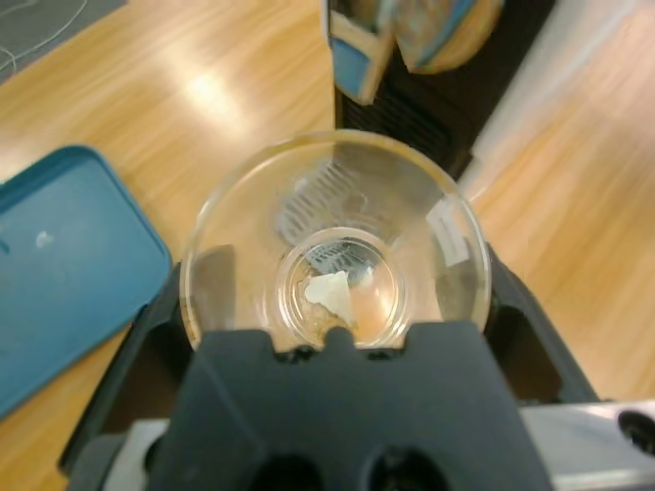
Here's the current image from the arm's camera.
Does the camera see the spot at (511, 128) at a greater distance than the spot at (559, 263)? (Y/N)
N.
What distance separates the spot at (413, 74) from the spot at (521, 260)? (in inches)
7.1 inches.
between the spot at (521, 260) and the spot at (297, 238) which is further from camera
The spot at (521, 260).
